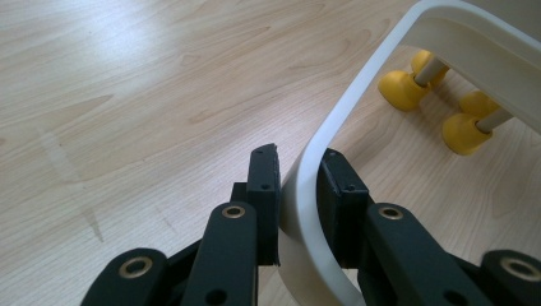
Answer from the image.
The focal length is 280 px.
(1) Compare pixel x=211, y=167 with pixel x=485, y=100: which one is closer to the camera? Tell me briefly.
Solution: Depth-wise, of pixel x=211, y=167 and pixel x=485, y=100, the nearer is pixel x=211, y=167.
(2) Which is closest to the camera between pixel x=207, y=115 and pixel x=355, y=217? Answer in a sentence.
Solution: When pixel x=207, y=115 and pixel x=355, y=217 are compared by distance to the camera, the closer is pixel x=355, y=217.
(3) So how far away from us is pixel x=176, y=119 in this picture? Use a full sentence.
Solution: The distance from the camera to pixel x=176, y=119 comes out to 21.7 cm.
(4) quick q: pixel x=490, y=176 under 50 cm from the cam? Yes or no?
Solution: yes
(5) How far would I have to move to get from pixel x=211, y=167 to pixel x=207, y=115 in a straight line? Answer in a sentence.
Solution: Measured in 3D, the distance from pixel x=211, y=167 to pixel x=207, y=115 is 4.7 cm.
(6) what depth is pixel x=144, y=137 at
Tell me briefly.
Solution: From the lens, pixel x=144, y=137 is about 20.3 cm away.
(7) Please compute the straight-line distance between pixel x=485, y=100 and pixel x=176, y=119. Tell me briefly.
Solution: Between pixel x=485, y=100 and pixel x=176, y=119, the distance is 31.0 cm.
